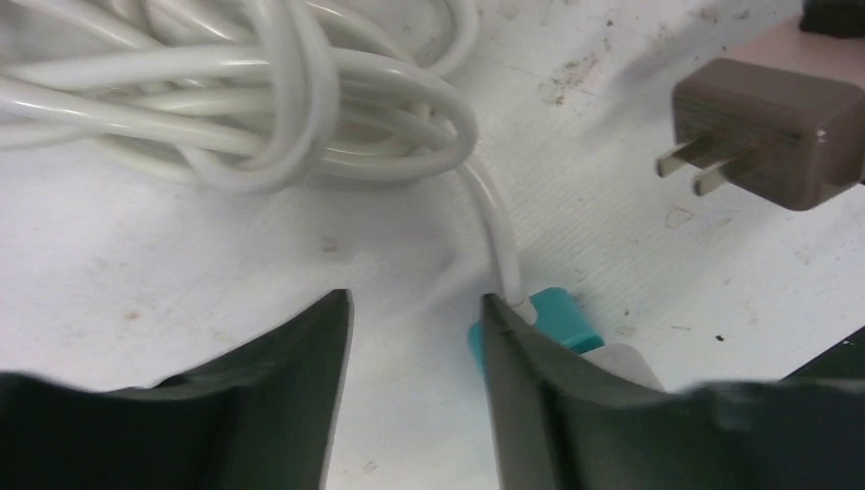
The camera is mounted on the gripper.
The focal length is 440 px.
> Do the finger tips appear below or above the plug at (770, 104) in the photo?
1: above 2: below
2
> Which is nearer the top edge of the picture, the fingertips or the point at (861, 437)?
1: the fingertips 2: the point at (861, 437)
1
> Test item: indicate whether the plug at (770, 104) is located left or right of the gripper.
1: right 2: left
1
